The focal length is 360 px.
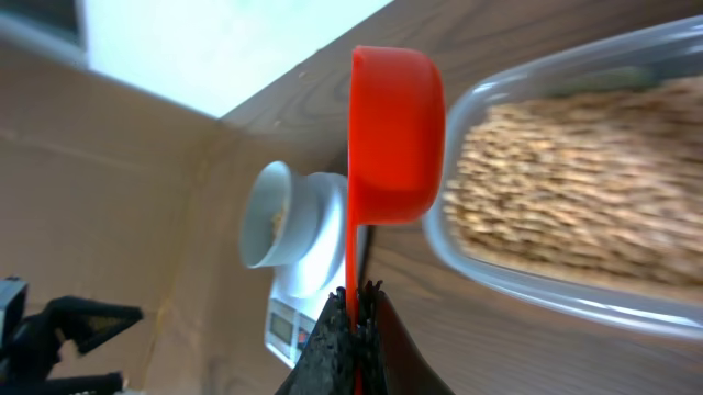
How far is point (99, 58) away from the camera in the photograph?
0.864 metres

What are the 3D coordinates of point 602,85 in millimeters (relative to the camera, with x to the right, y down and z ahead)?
(122, -53, 170)

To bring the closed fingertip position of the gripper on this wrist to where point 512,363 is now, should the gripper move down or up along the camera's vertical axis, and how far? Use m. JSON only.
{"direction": "down", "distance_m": 0.071}

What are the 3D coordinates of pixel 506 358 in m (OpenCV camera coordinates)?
(0.102, 0.104, 0.227)

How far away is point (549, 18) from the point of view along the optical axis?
0.268 metres

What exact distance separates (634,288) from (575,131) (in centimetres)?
7.9

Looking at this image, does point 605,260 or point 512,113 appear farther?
point 512,113

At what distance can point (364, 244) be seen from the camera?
1.192 ft

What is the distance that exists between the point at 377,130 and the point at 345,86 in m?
0.430

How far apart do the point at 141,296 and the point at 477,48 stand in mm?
1066

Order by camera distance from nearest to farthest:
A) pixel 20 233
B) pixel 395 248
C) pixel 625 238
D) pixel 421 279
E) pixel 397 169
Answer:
pixel 397 169, pixel 625 238, pixel 421 279, pixel 395 248, pixel 20 233

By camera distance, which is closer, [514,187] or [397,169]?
[397,169]

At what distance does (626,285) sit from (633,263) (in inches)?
0.43

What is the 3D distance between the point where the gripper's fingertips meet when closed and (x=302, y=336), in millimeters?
315

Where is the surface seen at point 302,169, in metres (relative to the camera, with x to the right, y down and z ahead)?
(-0.069, -0.040, 0.539)

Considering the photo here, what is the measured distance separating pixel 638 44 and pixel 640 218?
74mm

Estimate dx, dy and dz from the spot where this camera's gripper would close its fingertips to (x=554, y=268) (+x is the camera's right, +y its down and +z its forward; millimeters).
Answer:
(99, 0, 76)

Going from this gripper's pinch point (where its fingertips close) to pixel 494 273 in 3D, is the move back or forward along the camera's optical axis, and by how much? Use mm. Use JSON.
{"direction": "forward", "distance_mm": 74}

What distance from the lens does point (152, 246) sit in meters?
1.019

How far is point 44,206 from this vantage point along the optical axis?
35.03 inches

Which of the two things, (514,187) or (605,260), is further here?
(514,187)

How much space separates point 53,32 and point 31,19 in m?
0.040

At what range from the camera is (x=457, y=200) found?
0.212 meters

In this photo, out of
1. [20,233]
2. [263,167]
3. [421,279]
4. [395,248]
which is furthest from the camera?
[20,233]

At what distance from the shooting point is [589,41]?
0.782ft

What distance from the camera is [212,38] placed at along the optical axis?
0.659 meters

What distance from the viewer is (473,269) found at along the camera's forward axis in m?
0.179
